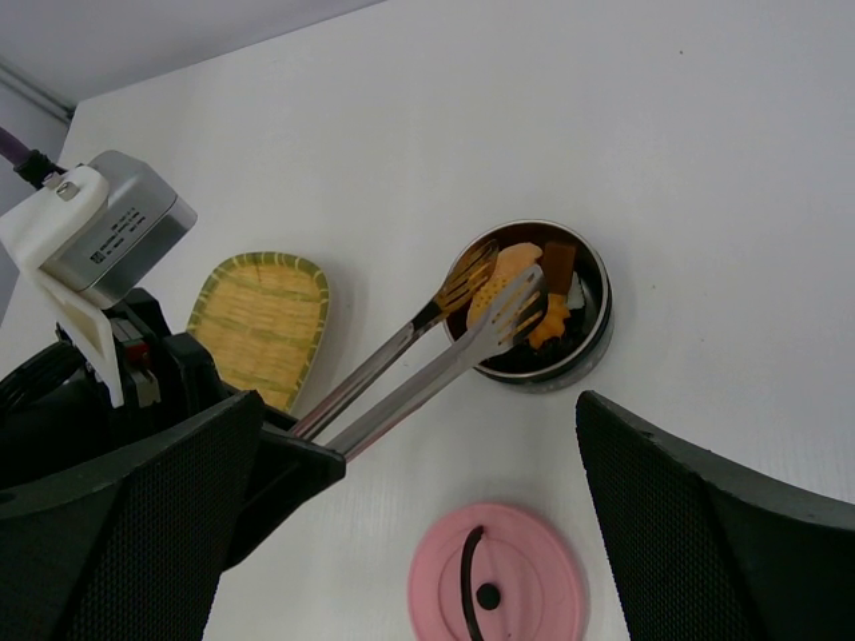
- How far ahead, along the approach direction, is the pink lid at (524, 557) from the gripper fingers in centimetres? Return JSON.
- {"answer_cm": 2.6}
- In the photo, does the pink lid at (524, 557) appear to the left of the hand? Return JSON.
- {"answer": false}
